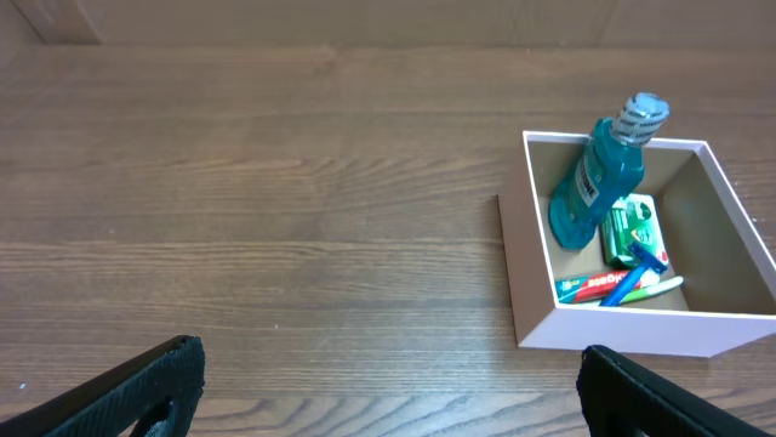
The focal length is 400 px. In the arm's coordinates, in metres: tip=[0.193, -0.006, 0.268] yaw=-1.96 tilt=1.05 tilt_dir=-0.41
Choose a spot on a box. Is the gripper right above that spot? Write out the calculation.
Box: pixel (631, 328)
Spot straight below the gripper: below the picture
Gap right in the picture ≈ 0.205 m
Gap up in the picture ≈ 0.081 m
Picture right, in the arm's axes = (cos(yaw), sin(yaw)) = (cos(-1.96), sin(-1.96)) = (-0.379, -0.925)
Picture up, in the arm's axes = (-sin(yaw), cos(yaw)) = (0.925, -0.379)
Move = gap right · picture right + gap up · picture up = 0.205 · (-0.379, -0.925) + 0.081 · (0.925, -0.379) = (-0.003, -0.220) m
Goal = tip + move = (0.193, -0.006) + (-0.003, -0.220) = (0.190, -0.226) m
Length of the move = √((-0.003)² + (-0.220)²) = 0.220 m
Lined up (within 0.02 m)? 0.220 ≥ 0.02, so no
